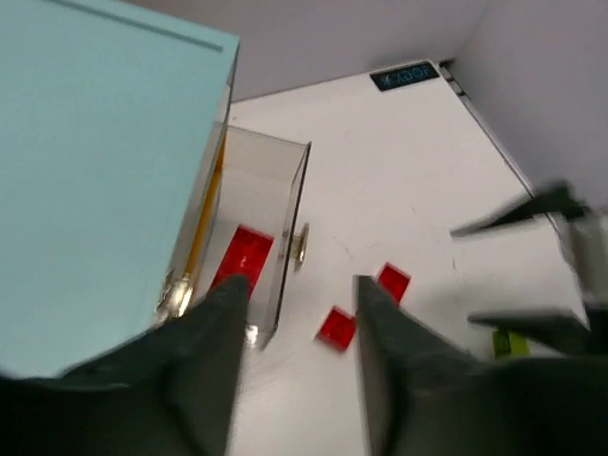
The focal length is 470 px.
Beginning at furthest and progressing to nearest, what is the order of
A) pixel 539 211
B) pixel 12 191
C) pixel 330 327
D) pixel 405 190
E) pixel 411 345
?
pixel 405 190 → pixel 330 327 → pixel 539 211 → pixel 12 191 → pixel 411 345

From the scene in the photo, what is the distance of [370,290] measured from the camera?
125 mm

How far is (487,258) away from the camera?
55.1cm

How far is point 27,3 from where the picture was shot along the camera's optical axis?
10.95 inches

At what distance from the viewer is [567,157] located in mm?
615

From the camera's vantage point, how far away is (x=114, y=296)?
0.215 meters

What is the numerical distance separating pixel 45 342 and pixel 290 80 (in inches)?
18.21

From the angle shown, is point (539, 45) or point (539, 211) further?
point (539, 45)

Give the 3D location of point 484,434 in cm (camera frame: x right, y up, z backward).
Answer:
(1.7, -1.9, -4.3)

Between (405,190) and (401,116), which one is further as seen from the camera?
(401,116)

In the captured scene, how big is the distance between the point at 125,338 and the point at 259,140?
0.215 meters

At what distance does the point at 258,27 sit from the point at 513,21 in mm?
361

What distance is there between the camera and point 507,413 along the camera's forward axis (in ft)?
0.125

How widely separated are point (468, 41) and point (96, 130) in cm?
61.7

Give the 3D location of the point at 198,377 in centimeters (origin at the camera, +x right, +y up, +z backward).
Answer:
(-2.0, -2.8, -8.9)

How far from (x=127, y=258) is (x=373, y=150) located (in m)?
0.417

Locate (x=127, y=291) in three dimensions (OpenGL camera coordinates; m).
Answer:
(-0.080, -0.029, -0.217)

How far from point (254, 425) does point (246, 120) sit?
0.339 meters

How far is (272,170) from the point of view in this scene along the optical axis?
1.365ft

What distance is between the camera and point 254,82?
22.15 inches

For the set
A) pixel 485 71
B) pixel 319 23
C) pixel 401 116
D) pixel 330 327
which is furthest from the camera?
pixel 485 71

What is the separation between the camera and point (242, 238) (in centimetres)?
38.3

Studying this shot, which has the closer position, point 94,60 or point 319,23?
point 94,60
